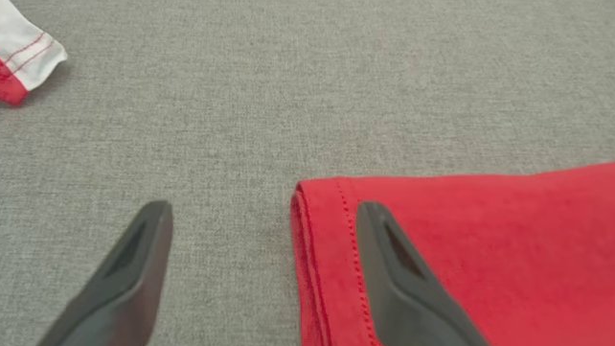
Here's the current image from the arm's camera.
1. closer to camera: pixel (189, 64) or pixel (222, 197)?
Pixel (222, 197).
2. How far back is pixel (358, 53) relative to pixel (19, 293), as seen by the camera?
10.5 cm.
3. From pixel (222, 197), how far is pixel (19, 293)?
7.5 cm.
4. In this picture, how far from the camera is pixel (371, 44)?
25.1 cm.
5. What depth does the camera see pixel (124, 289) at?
7.7 cm.
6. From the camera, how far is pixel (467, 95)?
22.9 cm.
